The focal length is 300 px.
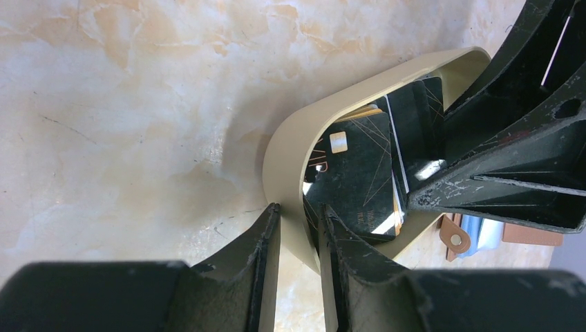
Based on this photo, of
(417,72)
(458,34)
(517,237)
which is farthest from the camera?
(517,237)

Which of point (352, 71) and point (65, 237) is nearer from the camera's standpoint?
point (65, 237)

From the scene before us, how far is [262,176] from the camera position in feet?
0.530

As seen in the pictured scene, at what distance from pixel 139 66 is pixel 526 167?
0.183m

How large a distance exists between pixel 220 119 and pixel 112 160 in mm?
51

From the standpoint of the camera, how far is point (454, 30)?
0.829 ft

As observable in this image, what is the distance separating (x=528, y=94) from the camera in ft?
0.542

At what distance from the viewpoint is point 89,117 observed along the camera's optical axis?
0.118 m

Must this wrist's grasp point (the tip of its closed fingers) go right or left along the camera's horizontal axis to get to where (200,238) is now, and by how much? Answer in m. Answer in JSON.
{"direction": "left", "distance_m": 0.050}

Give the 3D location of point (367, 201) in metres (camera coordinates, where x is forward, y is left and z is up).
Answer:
(0.181, -0.042, -0.022)

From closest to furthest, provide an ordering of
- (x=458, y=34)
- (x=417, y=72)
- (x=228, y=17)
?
1. (x=228, y=17)
2. (x=417, y=72)
3. (x=458, y=34)

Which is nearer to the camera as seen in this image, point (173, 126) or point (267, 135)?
point (173, 126)

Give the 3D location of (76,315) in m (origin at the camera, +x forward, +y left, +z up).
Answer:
(0.030, 0.023, -0.015)

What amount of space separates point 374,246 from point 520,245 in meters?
0.396

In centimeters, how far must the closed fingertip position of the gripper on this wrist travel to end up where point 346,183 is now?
3.8

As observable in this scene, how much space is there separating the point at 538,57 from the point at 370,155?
10.1cm

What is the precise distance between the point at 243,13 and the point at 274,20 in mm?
18

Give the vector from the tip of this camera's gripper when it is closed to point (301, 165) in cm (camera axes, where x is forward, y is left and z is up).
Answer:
(-1.9, -0.2, 1.9)

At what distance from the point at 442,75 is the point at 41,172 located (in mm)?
254

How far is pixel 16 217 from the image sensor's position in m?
0.110

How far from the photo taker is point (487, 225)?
31.3 centimetres

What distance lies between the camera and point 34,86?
0.106m

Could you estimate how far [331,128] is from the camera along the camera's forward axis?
16.4 centimetres

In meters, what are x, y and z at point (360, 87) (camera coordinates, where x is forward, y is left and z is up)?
(0.172, -0.036, 0.045)

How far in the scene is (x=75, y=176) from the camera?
11.8 centimetres

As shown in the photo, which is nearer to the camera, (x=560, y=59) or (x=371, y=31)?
(x=560, y=59)

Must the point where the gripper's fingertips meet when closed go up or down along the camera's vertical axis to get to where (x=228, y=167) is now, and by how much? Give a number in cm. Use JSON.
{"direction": "up", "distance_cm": 1.9}
